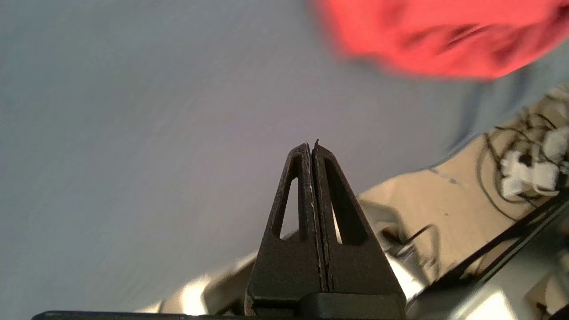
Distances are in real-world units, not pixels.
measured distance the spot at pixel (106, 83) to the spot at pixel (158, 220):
9.4 centimeters.
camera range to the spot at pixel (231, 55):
20.7 centimeters.
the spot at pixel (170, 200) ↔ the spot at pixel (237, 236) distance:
5.6 centimeters.
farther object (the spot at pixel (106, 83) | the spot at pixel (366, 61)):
The spot at pixel (366, 61).
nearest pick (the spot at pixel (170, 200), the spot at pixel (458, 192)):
The spot at pixel (170, 200).
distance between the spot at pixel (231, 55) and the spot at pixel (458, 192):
105.7 centimeters.
